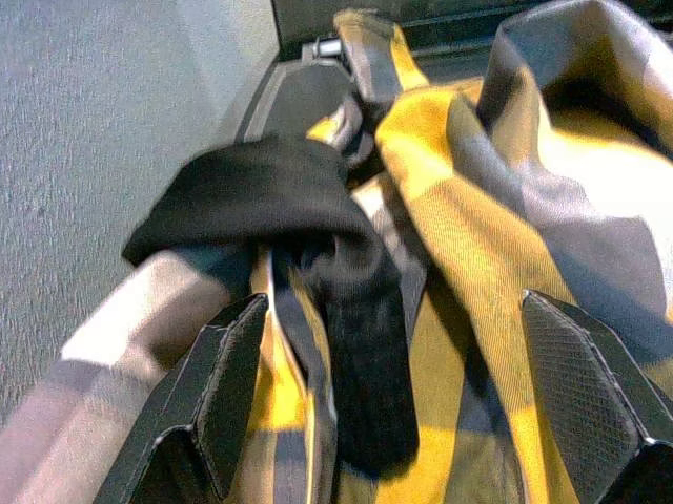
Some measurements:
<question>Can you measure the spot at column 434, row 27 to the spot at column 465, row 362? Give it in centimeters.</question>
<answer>37.2 cm</answer>
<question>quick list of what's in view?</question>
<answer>Pieces of fabric, two gripper fingers, a grey textured surface</answer>
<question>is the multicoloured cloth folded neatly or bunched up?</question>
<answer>It's bunched up and rumpled.</answer>
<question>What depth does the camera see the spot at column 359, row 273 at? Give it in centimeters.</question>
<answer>11.1 cm</answer>
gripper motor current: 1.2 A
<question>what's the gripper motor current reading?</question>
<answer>The gripper motor current is 1.2 A.</answer>
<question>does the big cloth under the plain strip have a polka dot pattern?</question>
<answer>No, it has a checked pattern in yellow, grey and white.</answer>
